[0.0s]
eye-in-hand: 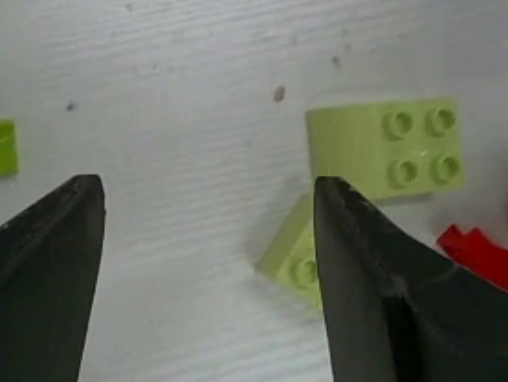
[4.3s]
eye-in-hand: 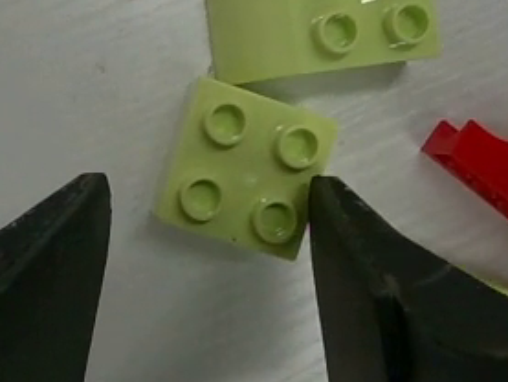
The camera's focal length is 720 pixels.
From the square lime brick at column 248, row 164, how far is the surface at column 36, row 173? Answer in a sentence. The square lime brick at column 248, row 164 and the surface at column 36, row 173 sit about 5.0 centimetres from each other.
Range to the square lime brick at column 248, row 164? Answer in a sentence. The distance from the camera to the square lime brick at column 248, row 164 is 15.1 centimetres.
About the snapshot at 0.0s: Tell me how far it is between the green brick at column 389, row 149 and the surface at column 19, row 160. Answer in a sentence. The distance separating the green brick at column 389, row 149 and the surface at column 19, row 160 is roughly 11.9 centimetres.
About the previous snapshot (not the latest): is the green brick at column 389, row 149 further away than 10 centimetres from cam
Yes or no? yes
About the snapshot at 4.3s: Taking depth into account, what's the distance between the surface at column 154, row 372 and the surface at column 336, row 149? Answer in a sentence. The 3D distance between the surface at column 154, row 372 and the surface at column 336, row 149 comes to 6.7 centimetres.
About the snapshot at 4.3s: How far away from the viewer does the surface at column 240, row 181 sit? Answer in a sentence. The distance between the lens and the surface at column 240, row 181 is 15.0 centimetres.
